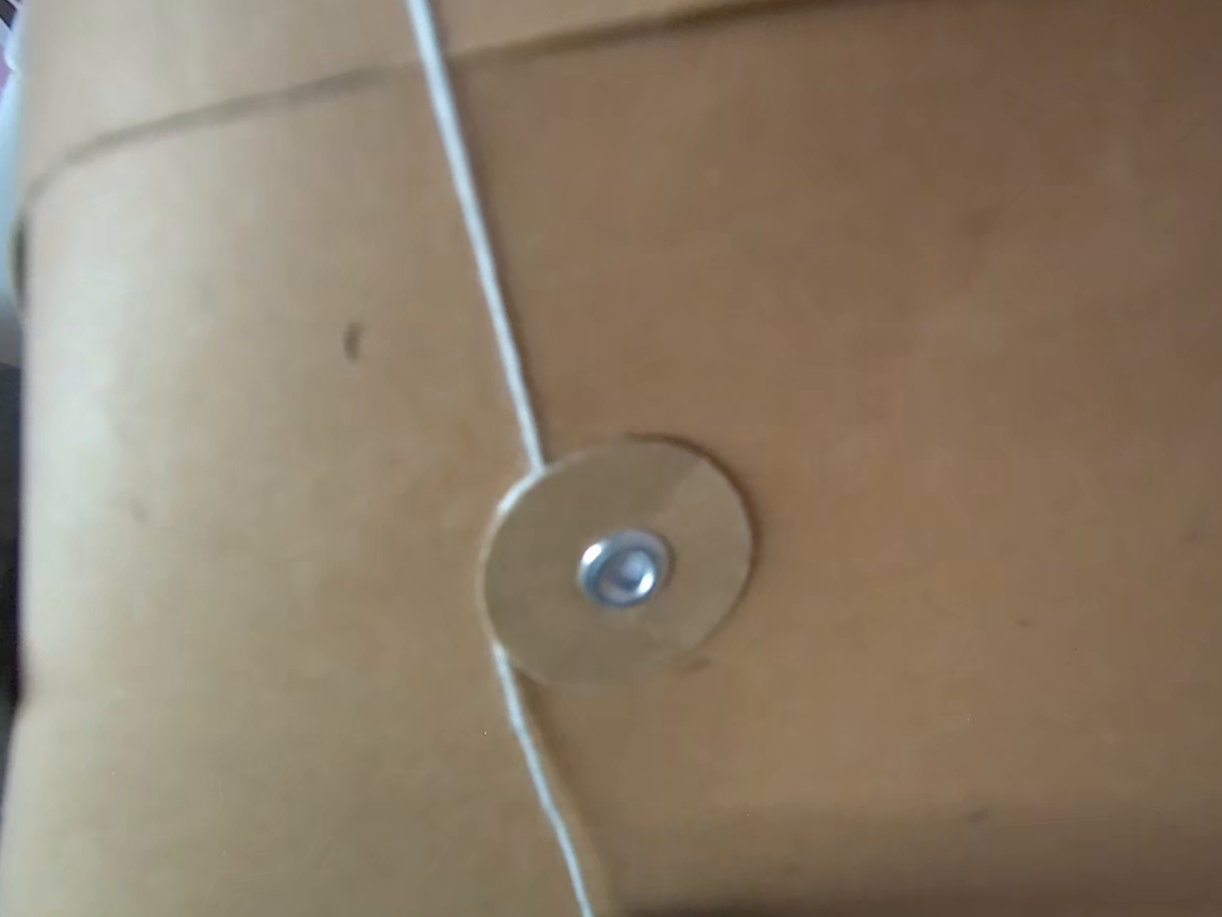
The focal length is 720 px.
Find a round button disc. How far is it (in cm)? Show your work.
Location: (615, 562)
Endpoints: (480, 601), (748, 520)
Span in the image = sqrt((748 - 480)**2 + (601 - 520)**2) = 280 px
Physical span ~ 2.8 cm
Distance = focal length * physical span / span in the image = 720 * 2.8 / 280 = 7.2 cm
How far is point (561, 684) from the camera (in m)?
0.077
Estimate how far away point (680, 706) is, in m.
0.079
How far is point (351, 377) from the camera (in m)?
0.064
